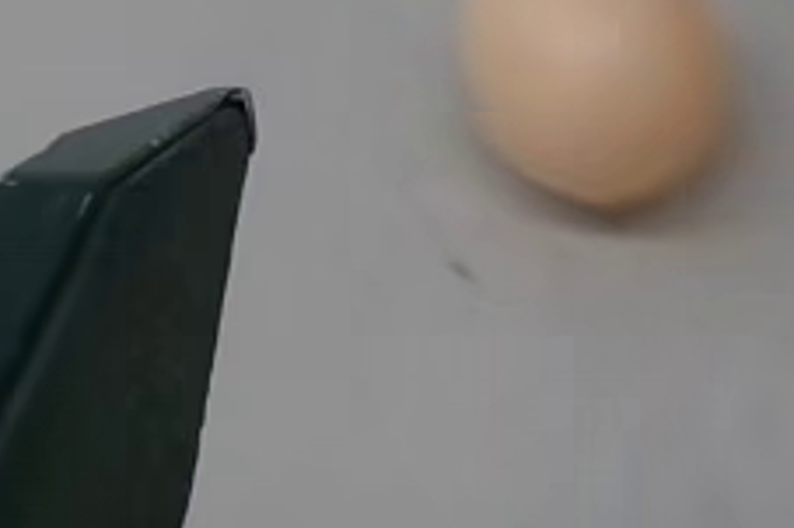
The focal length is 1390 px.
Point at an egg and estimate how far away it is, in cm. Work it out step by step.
Pixel: (592, 54)
Opposite edges: (463, 64), (729, 64)
Apparent size = 729 - 463 = 266 px
Real size ≈ 3.9 cm
Depth = focal length × real size / apparent size = 1390 × 3.9 / 266 = 20.4 cm
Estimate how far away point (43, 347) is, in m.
0.07
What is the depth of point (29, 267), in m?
0.07
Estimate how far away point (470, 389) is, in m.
0.18
